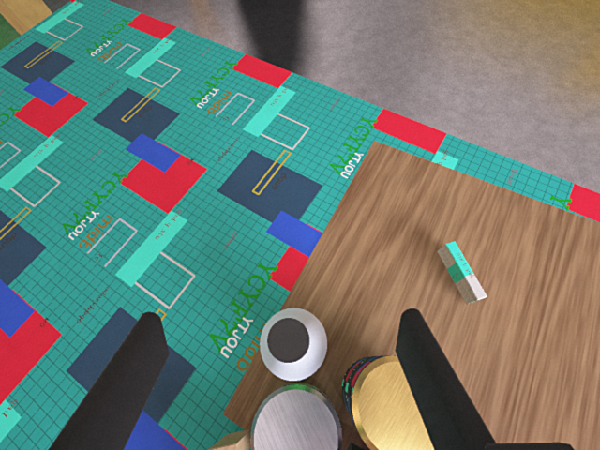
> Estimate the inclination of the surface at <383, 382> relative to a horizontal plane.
0°.
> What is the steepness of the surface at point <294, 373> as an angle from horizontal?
60°.
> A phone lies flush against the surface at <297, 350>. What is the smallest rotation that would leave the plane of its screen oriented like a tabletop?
0°.
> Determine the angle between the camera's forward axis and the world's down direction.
25°.
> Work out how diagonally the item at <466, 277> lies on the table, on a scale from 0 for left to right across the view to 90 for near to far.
72°.
